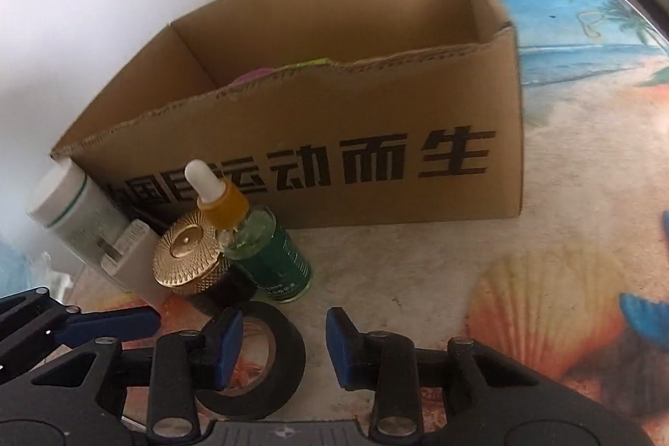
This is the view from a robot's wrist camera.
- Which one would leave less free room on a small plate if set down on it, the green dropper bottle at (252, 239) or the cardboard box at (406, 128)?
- the cardboard box
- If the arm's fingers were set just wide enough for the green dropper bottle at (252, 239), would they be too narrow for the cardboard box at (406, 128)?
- yes
